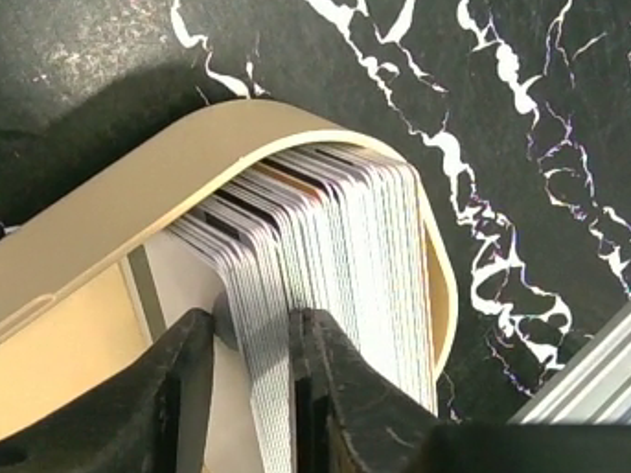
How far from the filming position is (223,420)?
168mm

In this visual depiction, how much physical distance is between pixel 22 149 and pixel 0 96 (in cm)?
1.3

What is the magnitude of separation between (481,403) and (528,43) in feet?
0.483

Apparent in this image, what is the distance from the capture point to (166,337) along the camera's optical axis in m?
0.127

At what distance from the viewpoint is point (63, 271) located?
0.141 metres

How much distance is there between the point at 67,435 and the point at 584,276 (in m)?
0.264

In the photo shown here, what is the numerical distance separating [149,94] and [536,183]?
0.150 m

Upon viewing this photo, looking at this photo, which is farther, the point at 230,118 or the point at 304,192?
the point at 230,118

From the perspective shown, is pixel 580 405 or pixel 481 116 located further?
pixel 580 405

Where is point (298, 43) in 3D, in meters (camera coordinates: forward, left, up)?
(0.194, 0.005, 0.052)

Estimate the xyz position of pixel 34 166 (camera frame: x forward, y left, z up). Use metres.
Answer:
(0.169, 0.067, 0.017)

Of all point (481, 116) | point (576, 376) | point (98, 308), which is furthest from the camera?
point (576, 376)

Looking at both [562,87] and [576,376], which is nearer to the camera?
[562,87]

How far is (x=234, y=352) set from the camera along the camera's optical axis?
5.87 inches

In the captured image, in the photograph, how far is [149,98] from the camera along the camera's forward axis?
7.00 inches

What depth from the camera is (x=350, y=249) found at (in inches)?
5.96

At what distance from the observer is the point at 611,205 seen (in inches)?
11.63

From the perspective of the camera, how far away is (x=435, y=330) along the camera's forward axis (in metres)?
0.192

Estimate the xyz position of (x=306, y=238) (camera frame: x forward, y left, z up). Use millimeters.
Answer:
(145, 2, 0)

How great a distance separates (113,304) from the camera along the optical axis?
189 millimetres

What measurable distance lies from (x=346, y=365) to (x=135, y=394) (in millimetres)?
32

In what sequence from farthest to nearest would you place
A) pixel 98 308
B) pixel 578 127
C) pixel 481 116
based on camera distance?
pixel 578 127 > pixel 481 116 > pixel 98 308

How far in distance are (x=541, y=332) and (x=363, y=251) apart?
177mm
